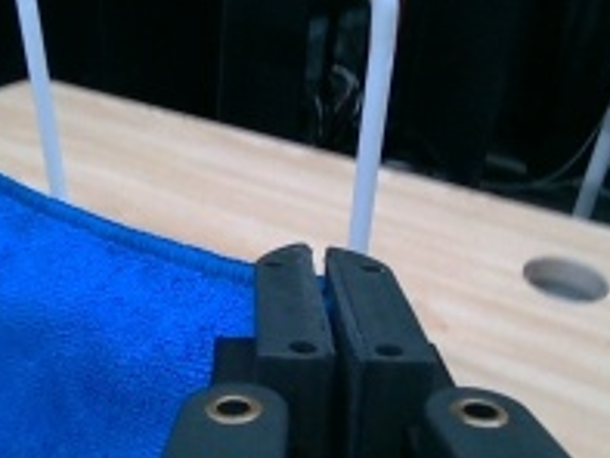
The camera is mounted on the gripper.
The distance between the lens and the spot at pixel <577, 106> is 6.4 ft.
Between the spot at pixel <258, 26> and the spot at pixel <521, 382>, the lens is nearest to the spot at pixel <521, 382>.
The scene depth at the spot at pixel <233, 97> is 5.4 ft.
